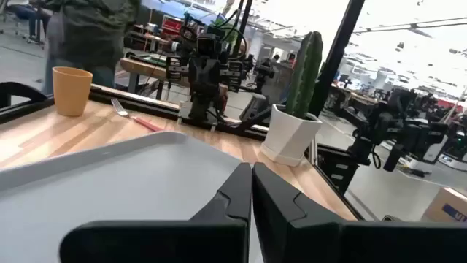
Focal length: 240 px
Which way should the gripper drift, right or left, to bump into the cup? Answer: Left
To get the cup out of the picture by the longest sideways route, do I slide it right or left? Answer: Right
